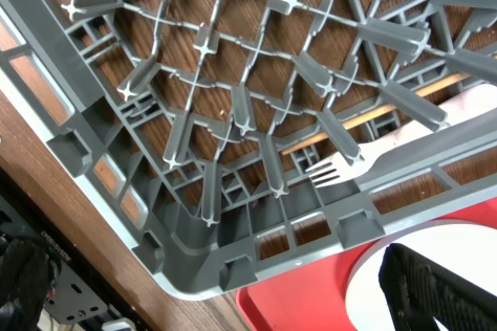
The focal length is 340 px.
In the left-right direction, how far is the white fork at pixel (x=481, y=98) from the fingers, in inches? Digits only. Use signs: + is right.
8.0
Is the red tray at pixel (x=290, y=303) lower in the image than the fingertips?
yes
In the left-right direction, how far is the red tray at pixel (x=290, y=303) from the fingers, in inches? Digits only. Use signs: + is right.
3.6
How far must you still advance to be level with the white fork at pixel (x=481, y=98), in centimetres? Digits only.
17.3
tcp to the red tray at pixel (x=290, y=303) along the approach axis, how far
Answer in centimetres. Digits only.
20.3
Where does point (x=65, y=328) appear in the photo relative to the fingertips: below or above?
below
